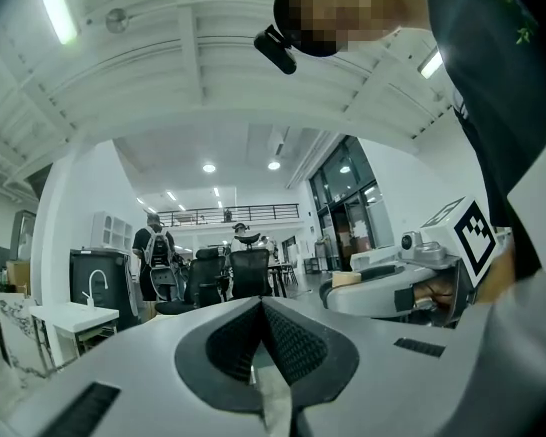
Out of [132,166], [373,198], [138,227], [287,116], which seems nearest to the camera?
[287,116]

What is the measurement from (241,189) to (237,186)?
259 millimetres

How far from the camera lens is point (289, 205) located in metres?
7.536

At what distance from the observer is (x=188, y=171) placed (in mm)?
6319

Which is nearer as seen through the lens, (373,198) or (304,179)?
(373,198)

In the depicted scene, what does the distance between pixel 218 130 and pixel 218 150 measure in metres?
0.984

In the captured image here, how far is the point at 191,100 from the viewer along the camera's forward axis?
1.233 meters

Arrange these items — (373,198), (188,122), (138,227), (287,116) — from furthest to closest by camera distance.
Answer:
1. (373,198)
2. (138,227)
3. (287,116)
4. (188,122)

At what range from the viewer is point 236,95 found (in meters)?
1.369

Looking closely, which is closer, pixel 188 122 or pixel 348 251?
pixel 188 122

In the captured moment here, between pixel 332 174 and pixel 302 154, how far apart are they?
4.961ft

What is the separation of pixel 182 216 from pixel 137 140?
3.789 metres

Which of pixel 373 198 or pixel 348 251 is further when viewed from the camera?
pixel 348 251

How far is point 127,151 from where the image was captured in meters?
4.258

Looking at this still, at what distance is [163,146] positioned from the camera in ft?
15.549

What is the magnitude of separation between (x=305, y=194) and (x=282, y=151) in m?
2.256

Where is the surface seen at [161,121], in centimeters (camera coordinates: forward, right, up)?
(122.5, -115.6, 106.5)

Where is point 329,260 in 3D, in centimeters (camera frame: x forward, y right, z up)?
(603.7, 238.4, -173.3)

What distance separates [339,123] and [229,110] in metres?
1.375

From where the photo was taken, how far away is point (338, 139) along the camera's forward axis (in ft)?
15.195

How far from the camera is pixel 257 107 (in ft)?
4.693

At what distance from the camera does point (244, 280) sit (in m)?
1.755

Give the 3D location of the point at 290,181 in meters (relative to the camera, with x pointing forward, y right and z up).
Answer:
(7.484, 0.881, 1.851)
